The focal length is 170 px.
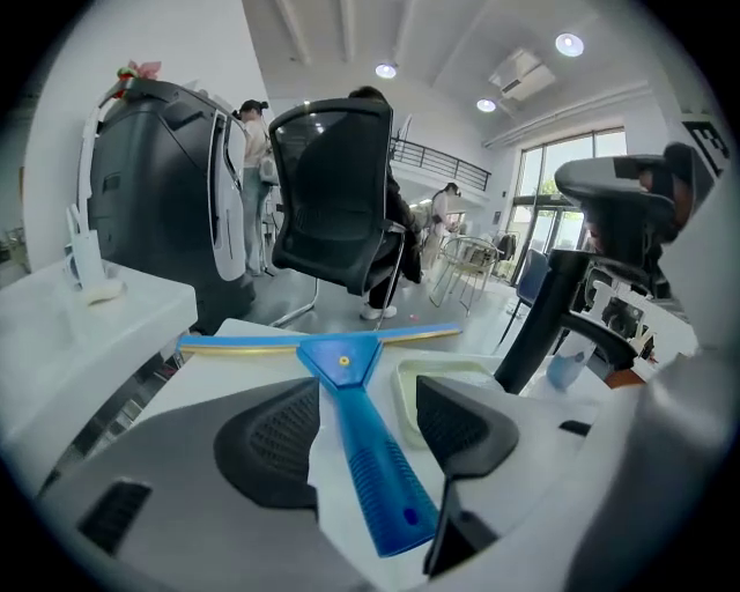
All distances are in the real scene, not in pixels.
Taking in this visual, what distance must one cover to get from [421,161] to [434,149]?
596mm

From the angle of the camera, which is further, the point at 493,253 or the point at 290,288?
the point at 493,253

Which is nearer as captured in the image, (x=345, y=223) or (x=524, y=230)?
(x=345, y=223)

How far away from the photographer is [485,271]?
219.4 centimetres

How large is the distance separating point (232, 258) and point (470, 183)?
689.1cm

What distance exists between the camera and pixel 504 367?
17.2 cm

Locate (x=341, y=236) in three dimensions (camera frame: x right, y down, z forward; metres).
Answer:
(-0.099, -0.215, 0.631)

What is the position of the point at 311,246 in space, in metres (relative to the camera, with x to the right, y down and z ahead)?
(-0.229, -0.191, 0.677)

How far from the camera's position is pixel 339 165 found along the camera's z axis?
19.00 inches

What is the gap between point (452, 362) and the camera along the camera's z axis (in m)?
0.187

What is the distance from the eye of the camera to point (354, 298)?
1.436 m

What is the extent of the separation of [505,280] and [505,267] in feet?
1.573

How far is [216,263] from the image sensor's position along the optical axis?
2.109 feet

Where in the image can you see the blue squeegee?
[372, 470]

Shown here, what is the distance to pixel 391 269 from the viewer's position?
0.928 metres

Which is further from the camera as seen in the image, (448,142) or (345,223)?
(448,142)

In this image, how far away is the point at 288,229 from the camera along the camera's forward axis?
0.725 meters

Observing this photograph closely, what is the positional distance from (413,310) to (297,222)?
48.51 inches
